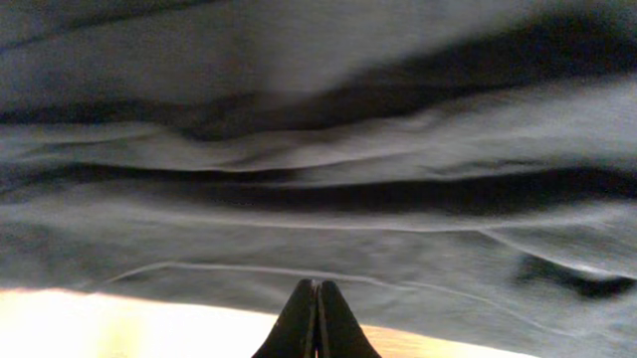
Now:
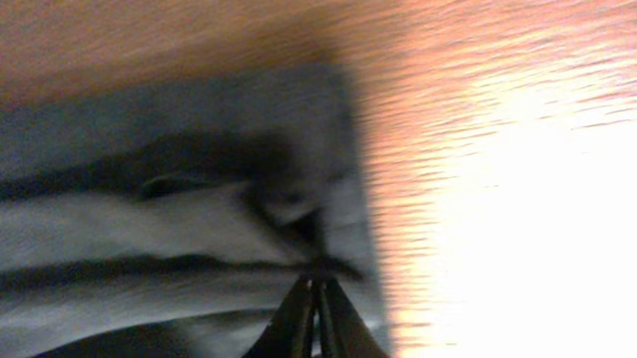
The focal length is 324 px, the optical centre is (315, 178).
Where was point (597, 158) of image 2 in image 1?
out of view
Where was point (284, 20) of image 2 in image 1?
out of view
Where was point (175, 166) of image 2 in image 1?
out of view
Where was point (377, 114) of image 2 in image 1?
out of view
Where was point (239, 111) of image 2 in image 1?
out of view
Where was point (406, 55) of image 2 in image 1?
out of view
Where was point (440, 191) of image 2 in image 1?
out of view
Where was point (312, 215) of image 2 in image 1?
out of view
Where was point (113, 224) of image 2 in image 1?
out of view
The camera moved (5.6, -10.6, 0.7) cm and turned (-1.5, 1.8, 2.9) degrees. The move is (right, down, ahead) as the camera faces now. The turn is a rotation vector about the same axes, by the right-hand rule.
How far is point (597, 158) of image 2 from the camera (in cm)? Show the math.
Same point in image 1: out of view, so can't triangulate
Estimated depth ≈ 7.5 cm
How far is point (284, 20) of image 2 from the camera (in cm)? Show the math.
Same point in image 1: out of view, so can't triangulate
Estimated depth ≈ 7.6 cm
